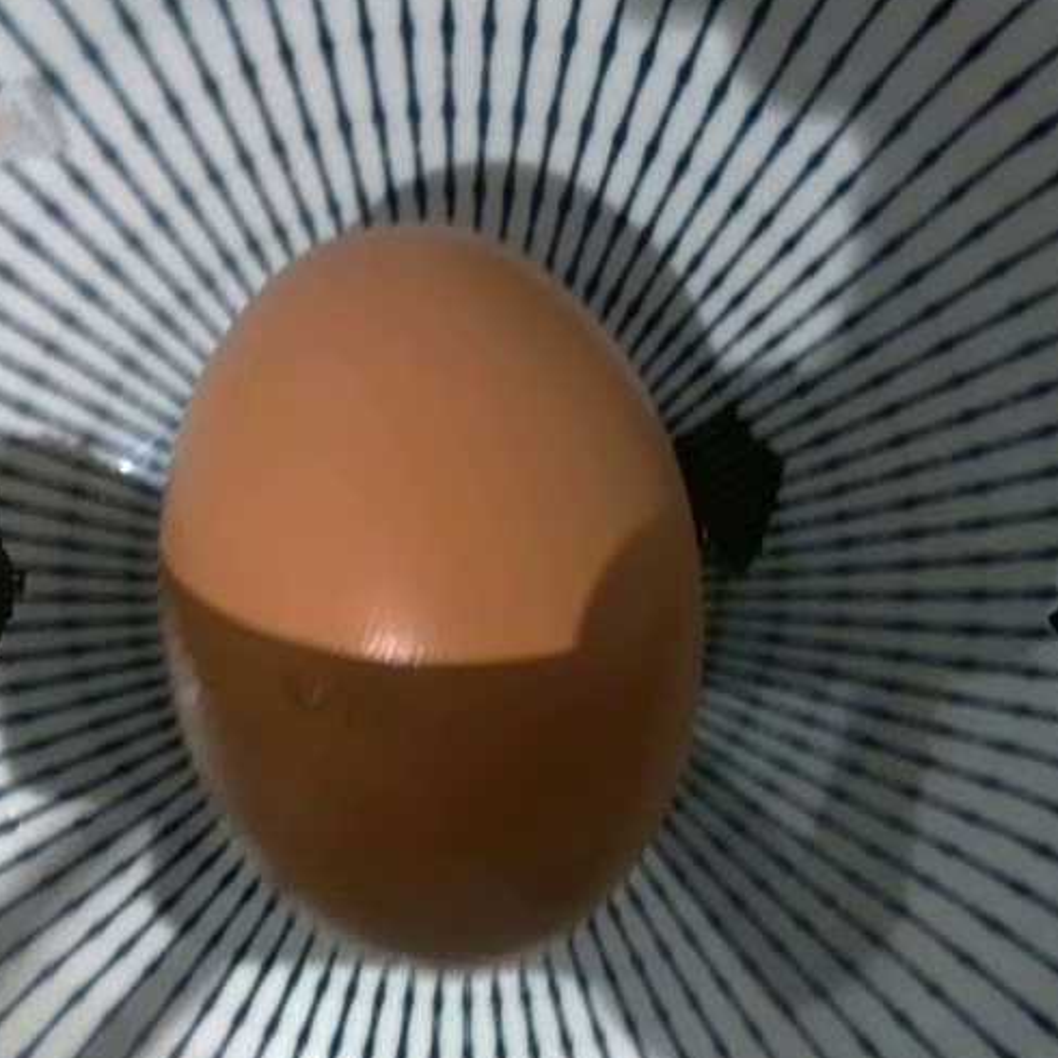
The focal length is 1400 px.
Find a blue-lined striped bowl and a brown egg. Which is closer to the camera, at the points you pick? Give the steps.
Blue-lined striped bowl: pixel (1037, 167), depth ≈ 11.8 cm
Brown egg: pixel (432, 594), depth ≈ 9.3 cm
Compare the depths: 9.3 < 11.8
Answer: brown egg
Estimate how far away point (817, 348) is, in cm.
12.8
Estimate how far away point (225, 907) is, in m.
0.139
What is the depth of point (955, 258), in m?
0.123
